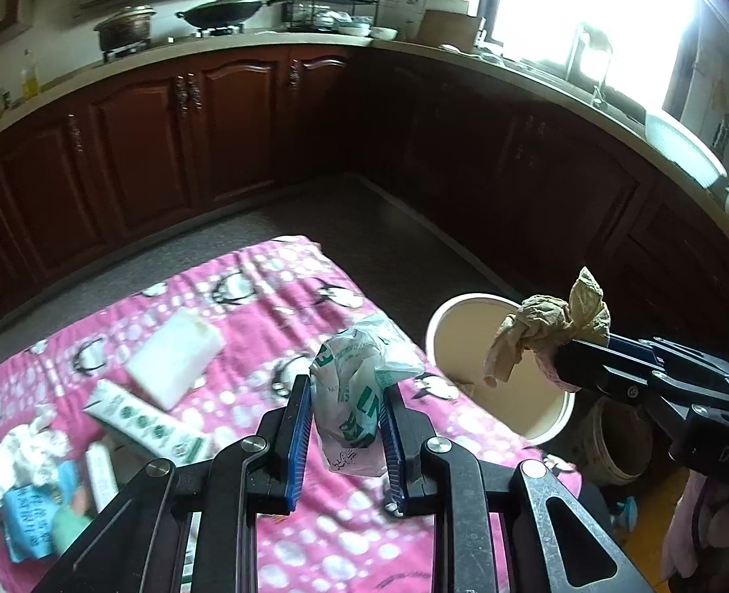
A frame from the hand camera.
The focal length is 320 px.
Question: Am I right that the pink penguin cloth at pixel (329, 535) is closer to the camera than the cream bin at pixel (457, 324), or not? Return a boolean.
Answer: true

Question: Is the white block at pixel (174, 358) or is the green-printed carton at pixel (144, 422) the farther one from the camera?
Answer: the white block

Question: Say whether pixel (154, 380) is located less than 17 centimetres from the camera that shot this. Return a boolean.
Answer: false

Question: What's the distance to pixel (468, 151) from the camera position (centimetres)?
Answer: around 106.0 centimetres

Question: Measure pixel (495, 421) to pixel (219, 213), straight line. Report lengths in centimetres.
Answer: around 133.5 centimetres

